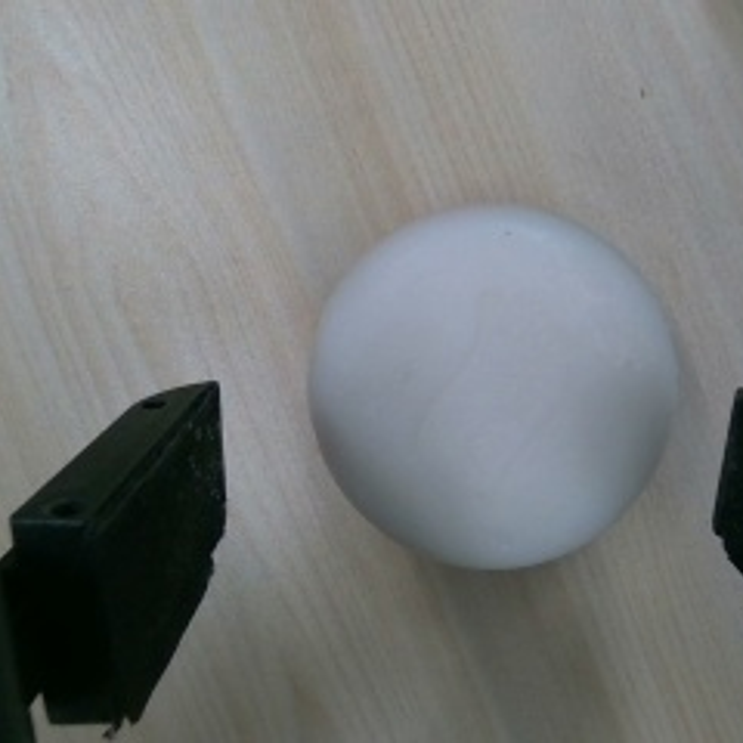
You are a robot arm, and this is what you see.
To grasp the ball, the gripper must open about sixty-three millimetres.
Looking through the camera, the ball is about one hundred fifteen millimetres away.
